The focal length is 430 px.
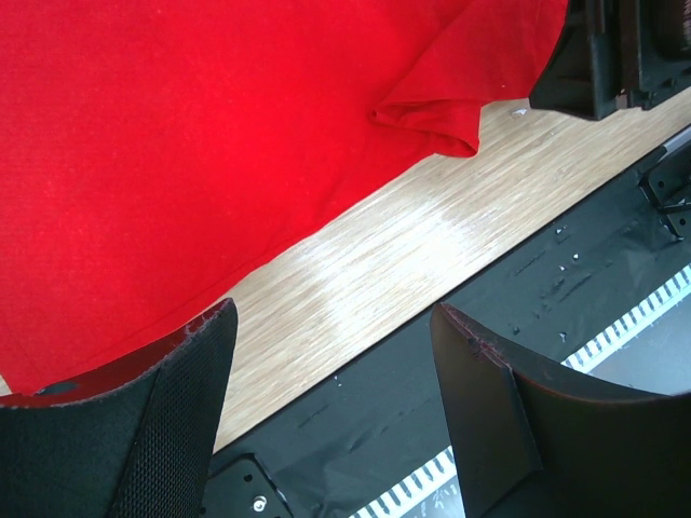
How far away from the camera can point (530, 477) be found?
7.8cm

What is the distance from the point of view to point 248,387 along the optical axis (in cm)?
32.7

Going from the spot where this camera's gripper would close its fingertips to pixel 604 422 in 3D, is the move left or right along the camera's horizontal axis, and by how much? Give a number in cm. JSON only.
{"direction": "right", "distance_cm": 3.8}

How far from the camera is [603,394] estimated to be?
72 millimetres

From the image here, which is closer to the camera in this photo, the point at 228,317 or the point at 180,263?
the point at 228,317

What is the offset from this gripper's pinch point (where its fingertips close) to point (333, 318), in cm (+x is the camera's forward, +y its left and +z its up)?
(19.0, 0.7, -2.8)

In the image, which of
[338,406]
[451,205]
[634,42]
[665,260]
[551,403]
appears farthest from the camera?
[665,260]

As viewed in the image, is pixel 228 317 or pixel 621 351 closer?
pixel 228 317

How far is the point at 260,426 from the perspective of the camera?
0.33m

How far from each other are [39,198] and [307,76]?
219mm

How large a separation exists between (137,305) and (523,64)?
372 mm

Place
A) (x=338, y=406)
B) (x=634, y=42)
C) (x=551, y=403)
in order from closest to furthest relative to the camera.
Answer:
1. (x=551, y=403)
2. (x=634, y=42)
3. (x=338, y=406)

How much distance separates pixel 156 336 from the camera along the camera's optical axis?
1.033ft

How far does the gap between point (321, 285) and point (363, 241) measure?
0.162 feet

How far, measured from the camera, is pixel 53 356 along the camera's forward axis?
11.92 inches

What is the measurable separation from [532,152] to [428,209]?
0.11 meters

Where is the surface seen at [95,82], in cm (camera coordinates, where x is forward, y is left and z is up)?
(31.2, 18.7, 13.3)

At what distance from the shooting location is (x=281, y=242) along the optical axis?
0.33m

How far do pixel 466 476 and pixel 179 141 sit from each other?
30.1 centimetres

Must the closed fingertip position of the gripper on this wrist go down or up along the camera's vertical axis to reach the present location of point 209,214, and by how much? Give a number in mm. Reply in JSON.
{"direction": "up", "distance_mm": 54}

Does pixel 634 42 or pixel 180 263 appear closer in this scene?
pixel 634 42

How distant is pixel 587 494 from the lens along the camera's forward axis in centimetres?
6.5

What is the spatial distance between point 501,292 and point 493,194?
85mm

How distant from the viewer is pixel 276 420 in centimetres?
32.8

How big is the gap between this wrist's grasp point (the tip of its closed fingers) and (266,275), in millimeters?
191

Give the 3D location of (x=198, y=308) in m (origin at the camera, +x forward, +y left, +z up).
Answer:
(0.320, 0.112, -0.035)

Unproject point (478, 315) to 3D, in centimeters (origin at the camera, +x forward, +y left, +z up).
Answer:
(35.7, -11.1, -4.6)
